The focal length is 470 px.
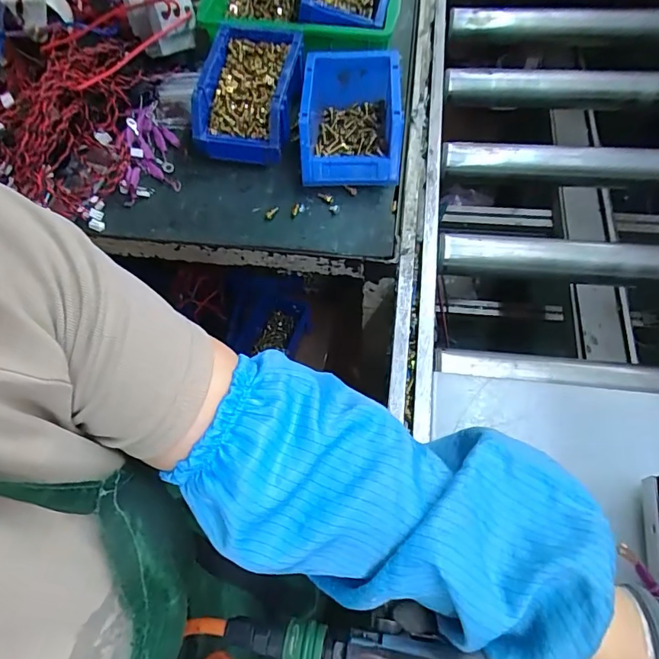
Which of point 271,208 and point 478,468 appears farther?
point 271,208

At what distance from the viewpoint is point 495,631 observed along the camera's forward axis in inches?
8.68

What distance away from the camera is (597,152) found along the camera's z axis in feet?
1.977

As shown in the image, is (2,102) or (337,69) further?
(2,102)

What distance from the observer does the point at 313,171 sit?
507mm

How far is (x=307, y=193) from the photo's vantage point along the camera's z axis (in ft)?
1.729

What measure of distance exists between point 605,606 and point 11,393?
0.267 metres

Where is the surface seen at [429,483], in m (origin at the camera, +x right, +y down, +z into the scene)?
(0.054, 0.084, 0.255)

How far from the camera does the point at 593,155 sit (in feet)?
1.964

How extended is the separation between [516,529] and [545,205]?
30.58 inches

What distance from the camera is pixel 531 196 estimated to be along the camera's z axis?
2.820ft

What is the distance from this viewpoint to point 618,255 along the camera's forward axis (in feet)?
1.707

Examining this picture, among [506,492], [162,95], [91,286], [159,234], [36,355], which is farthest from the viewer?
[162,95]

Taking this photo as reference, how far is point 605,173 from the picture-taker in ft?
1.970

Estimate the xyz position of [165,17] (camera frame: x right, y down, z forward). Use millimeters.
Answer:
(-199, -380, 569)

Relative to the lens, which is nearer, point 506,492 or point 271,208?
point 506,492

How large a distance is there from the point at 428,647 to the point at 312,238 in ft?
1.236

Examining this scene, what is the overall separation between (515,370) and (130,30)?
2.103 feet

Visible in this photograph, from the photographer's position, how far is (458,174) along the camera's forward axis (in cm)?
62.5

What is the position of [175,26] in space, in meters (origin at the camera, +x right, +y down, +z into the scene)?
(-0.194, -0.380, 0.586)

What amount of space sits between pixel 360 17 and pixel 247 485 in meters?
0.562

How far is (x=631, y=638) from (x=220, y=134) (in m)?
0.553

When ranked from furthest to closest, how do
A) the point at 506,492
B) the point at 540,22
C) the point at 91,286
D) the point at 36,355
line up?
the point at 540,22 > the point at 506,492 > the point at 91,286 > the point at 36,355
